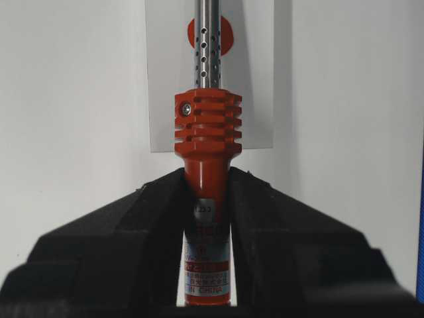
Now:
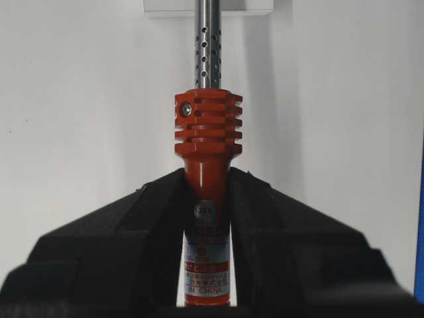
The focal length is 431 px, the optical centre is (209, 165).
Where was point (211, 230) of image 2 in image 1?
moved
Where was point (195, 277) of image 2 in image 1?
moved
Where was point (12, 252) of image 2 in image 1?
out of view
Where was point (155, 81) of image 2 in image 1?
hidden
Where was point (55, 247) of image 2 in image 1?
on the gripper
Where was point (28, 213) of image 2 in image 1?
out of view
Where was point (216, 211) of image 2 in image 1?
moved
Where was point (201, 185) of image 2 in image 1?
moved
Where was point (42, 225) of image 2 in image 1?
out of view
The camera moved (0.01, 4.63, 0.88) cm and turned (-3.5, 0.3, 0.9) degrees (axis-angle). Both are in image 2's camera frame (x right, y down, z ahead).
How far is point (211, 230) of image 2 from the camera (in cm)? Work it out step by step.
In image 1: it moved, so can't triangulate
Depth by eye: about 14.6 cm
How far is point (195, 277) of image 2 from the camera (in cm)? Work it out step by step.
In image 1: it moved, so can't triangulate
Depth by eye: about 14.6 cm
